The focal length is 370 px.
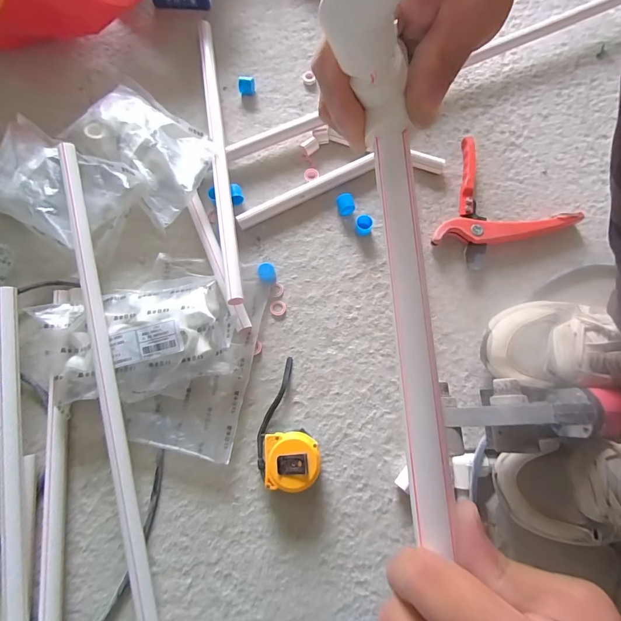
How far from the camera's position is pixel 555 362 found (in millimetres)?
419

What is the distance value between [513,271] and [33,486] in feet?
2.197

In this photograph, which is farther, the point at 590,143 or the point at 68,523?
the point at 590,143

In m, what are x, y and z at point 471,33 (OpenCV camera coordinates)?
(0.082, -0.141, 0.188)

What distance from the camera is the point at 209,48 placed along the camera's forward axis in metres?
0.583

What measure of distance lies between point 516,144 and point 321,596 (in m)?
0.666

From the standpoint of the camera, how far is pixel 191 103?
1.882 feet

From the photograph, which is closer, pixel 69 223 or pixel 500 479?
pixel 500 479

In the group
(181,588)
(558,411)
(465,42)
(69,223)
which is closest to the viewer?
(465,42)

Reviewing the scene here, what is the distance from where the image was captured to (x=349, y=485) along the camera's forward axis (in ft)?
1.447

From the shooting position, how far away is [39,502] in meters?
0.436

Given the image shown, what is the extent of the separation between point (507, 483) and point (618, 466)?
0.107 m

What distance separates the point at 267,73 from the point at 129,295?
417mm

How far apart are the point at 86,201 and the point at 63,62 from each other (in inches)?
11.04

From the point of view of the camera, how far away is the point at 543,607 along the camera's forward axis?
0.148 m

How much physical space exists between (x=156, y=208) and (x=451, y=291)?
16.05 inches

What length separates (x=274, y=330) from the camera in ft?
1.597

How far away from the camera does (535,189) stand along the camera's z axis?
54.4 cm

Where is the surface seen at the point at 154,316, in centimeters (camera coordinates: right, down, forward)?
(-18.7, 0.7, 44.3)

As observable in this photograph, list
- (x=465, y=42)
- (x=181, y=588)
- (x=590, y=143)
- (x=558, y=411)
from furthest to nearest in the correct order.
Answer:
(x=590, y=143) > (x=181, y=588) > (x=558, y=411) > (x=465, y=42)

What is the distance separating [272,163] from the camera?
1.809 feet

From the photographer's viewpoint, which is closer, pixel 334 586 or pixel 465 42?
pixel 465 42

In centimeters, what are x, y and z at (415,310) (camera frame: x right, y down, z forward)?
(5.6, 0.0, 19.8)
